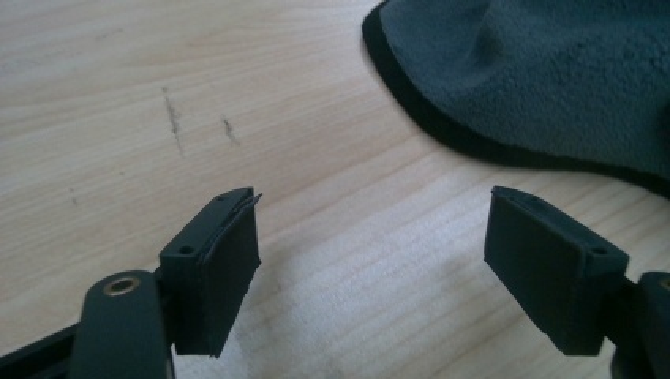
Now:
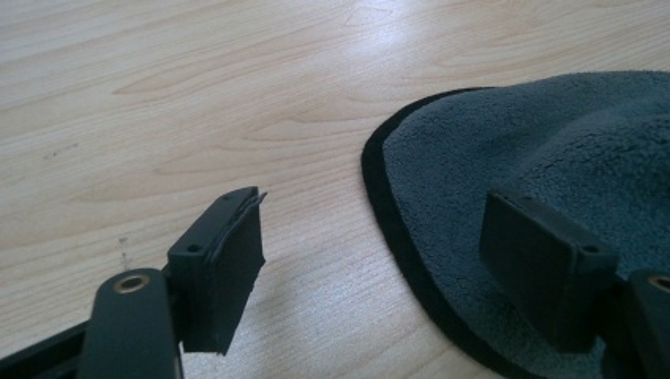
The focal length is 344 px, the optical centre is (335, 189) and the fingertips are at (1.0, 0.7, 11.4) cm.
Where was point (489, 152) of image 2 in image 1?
[471, 19]
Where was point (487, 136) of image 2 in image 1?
[469, 5]
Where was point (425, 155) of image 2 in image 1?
[417, 17]
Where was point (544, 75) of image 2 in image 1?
out of view
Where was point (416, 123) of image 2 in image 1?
out of view
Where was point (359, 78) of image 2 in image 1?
out of view
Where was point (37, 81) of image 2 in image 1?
out of view
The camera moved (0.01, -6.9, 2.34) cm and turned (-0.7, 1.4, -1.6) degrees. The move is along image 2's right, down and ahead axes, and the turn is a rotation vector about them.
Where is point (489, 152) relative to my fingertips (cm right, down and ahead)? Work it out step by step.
Same point in image 1: (471, 19)
Lens distortion: small
With the camera's turn undone = (471, 19) rotated by (0.7, -1.4, 1.6) degrees = (467, 19)
Shift in y = 19 - 152 = -133 px
Pixels from centre = 19 - 189 = -170 px
Depth = (focal length * move down - pixels from centre * move ahead) / shift = (344 * (-6.9) - (-170) * 2.34) / (-133) = (-2373.6 - (-397.8)) / (-133) = -1975.8 / (-133) = 14.9 cm
Right of the camera = (x - centre x) * depth / focal length = (489 - 335) * 14.9 / 344 = 6.7 cm
Down from the camera = (y - centre y) * depth / focal length = (152 - 189) * 14.9 / 344 = -1.6 cm
From the fingertips = (right, down, depth) - fingertips = (6.7, -1.6, 14.9) - (1.0, 0.7, 11.4) = (5.7, -2.3, 3.5) cm
Between the fingers? no
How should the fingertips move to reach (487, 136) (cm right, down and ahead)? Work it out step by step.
Same point in image 1: (469, 5)
Lens distortion: small
With the camera's turn undone = (469, 5) rotated by (0.7, -1.4, 1.6) degrees = (465, 5)
Shift in y = 5 - 136 = -131 px
Pixels from centre = 5 - 189 = -184 px
Depth = (focal length * move down - pixels from centre * move ahead) / shift = (344 * (-6.9) - (-184) * 2.34) / (-131) = (-2373.6 - (-430.56)) / (-131) = -1943.04 / (-131) = 14.8 cm
Right of the camera = (x - centre x) * depth / focal length = (487 - 335) * 14.8 / 344 = 6.5 cm
Down from the camera = (y - centre y) * depth / focal length = (136 - 189) * 14.8 / 344 = -2.3 cm
From the fingertips = (right, down, depth) - fingertips = (6.5, -2.3, 14.8) - (1.0, 0.7, 11.4) = (5.5, -3.0, 3.4) cm
Between the fingers? no
